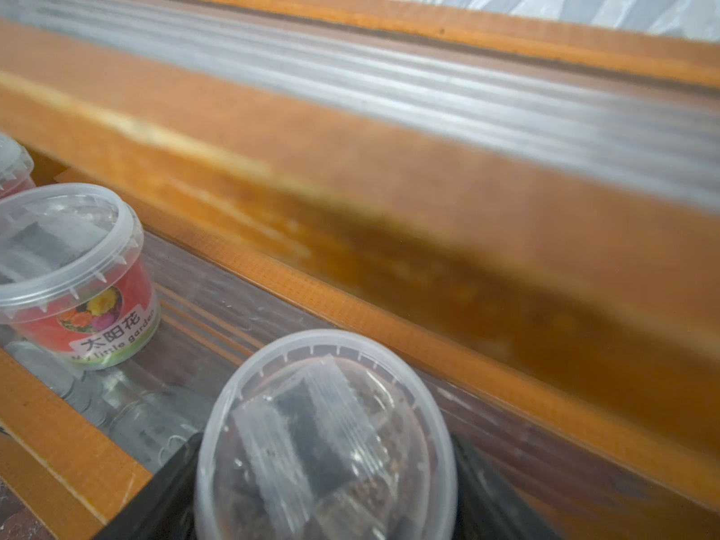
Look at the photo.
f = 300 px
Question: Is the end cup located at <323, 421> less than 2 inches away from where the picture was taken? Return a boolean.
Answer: false

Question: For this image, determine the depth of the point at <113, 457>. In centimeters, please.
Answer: approx. 11.7 centimeters

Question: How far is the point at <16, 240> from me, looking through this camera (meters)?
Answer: approx. 0.116 meters

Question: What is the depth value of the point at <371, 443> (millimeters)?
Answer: approx. 84 millimeters

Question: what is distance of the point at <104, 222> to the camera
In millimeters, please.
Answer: approx. 126 millimeters

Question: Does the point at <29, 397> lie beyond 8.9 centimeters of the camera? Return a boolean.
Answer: true

